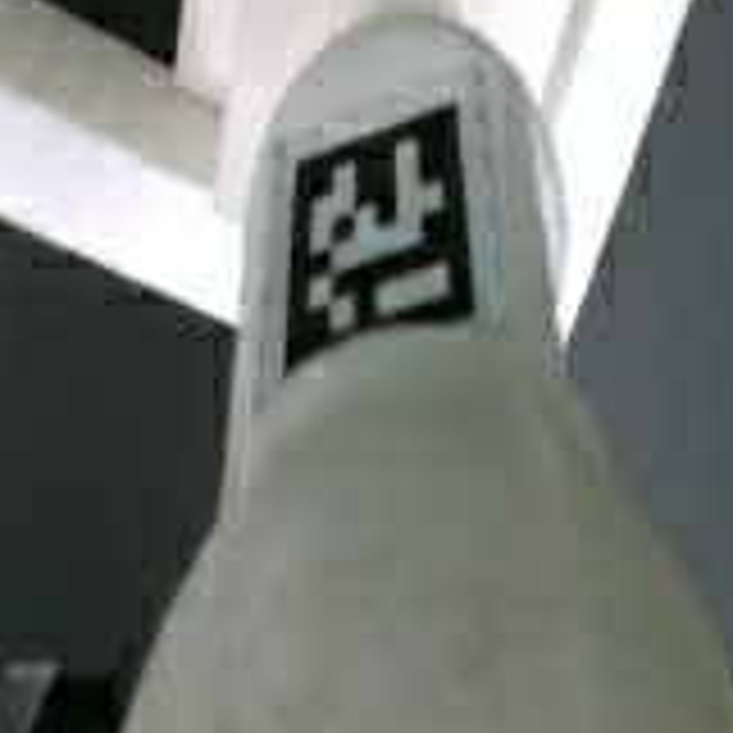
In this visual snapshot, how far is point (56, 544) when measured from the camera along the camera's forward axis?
0.834ft

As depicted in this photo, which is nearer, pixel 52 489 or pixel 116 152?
pixel 116 152

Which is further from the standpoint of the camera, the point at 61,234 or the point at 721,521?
the point at 721,521

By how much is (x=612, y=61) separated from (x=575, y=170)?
17 millimetres

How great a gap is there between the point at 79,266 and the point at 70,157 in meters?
0.048

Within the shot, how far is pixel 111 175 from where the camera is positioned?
17.5 centimetres

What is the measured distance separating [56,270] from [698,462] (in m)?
0.213

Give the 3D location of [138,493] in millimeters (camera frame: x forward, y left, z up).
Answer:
(248, 78, -25)

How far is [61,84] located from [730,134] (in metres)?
0.182

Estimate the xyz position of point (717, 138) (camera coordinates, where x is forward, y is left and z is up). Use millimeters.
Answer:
(207, -101, 37)

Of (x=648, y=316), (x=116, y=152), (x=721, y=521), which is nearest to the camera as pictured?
(x=116, y=152)

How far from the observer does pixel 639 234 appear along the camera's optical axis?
217 millimetres

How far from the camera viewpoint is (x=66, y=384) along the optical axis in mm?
231

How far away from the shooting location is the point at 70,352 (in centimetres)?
22.7

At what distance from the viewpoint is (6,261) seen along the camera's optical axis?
8.49 inches

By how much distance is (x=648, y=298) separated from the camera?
225mm

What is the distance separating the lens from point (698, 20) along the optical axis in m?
0.195

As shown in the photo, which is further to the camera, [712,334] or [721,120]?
[712,334]

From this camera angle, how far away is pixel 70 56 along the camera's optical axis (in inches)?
7.18

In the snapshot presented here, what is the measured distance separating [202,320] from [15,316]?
0.186 feet

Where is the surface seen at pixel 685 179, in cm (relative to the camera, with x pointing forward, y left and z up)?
(21.2, -9.4, 3.1)

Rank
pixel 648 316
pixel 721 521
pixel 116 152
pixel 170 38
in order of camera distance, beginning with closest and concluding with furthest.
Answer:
pixel 116 152, pixel 170 38, pixel 648 316, pixel 721 521

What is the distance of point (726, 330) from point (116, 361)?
0.637 feet
